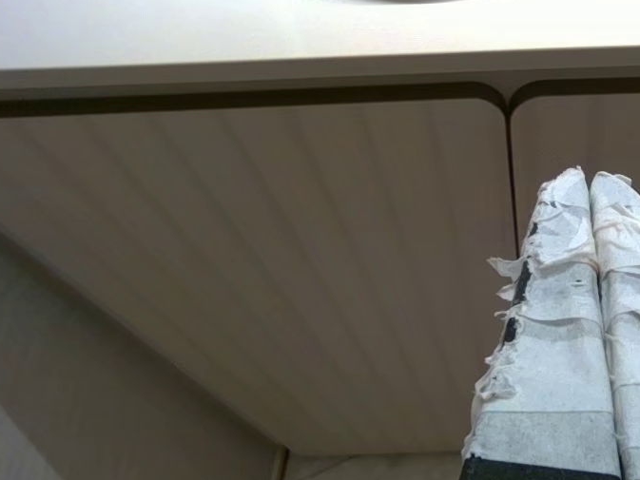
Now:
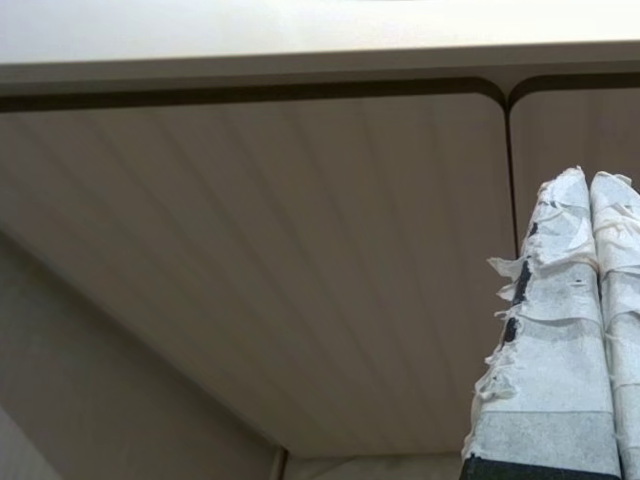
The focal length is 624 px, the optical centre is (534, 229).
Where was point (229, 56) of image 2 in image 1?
[230, 61]
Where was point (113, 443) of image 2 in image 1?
[115, 444]
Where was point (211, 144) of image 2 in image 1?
[212, 149]
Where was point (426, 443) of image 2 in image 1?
[427, 442]
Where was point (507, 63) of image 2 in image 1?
[509, 68]
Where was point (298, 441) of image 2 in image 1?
[298, 440]
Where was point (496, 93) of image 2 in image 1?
[497, 98]
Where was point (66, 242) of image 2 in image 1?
[66, 245]
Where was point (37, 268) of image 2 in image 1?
[38, 270]
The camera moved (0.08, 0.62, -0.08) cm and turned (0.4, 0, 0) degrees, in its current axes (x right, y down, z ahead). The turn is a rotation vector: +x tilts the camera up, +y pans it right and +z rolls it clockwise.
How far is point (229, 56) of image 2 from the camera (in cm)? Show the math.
Same point in image 1: (230, 61)
Lens distortion: small
Corrected for the turn = (230, 61) rotated by (-0.4, 0, 0) degrees = (231, 66)
Shift in y = 66 - 56 = 10 px
Pixels from centre = 66 - 229 = -163 px
Depth = (focal length * move down - pixels from centre * move ahead) / shift = (624 * 0.62 - (-163) * (-0.08)) / 10 = (386.88 - 13.04) / 10 = 373.84 / 10 = 37.4 cm
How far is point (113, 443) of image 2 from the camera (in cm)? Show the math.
Same point in image 1: (115, 444)
Lens distortion: small
Corrected for the turn = (115, 444) rotated by (-0.4, 0, 0) degrees = (114, 449)
Shift in y = 449 - 443 = 6 px, too small to triangulate
Depth: about 70.5 cm
